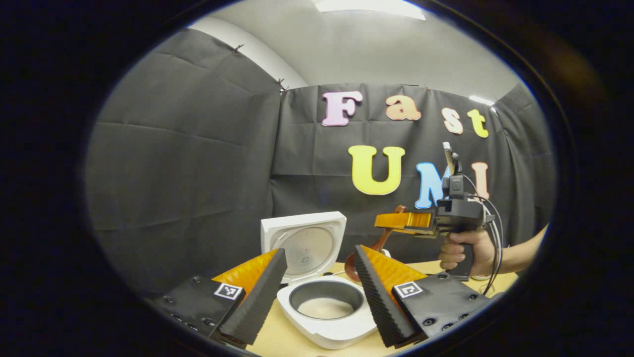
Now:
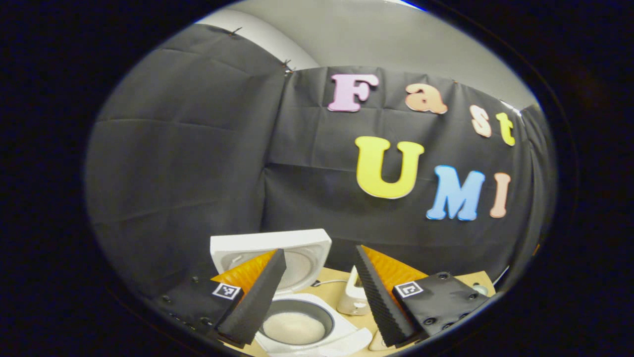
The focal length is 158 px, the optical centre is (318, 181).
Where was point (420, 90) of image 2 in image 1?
[397, 101]
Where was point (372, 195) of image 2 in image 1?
[367, 193]
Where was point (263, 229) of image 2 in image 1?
hidden
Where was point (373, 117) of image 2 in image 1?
[360, 129]
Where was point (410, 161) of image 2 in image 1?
[395, 162]
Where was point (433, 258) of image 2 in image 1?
[429, 243]
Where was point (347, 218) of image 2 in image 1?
[348, 215]
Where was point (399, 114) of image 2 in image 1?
[382, 124]
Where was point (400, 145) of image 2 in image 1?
[385, 150]
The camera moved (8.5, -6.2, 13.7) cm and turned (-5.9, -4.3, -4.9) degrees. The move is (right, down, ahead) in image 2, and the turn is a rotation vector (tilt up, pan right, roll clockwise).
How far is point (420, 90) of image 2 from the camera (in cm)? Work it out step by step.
In image 1: (397, 101)
Lens distortion: too large to triangulate
Depth by eye: about 66.2 cm
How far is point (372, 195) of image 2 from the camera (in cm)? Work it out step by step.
In image 1: (367, 193)
Lens distortion: small
Without the rotation = (367, 193) rotated by (5.9, 4.3, 4.9) degrees = (380, 182)
Shift in y = 182 - 195 = -13 px
Pixels from centre = 182 - 181 = 1 px
Depth = (focal length * move down - pixels from centre * move ahead) / shift = (158 * (-6.2) - 1 * 13.7) / (-13) = (-979.6 - 13.7) / (-13) = -993.3 / (-13) = 76.4 cm
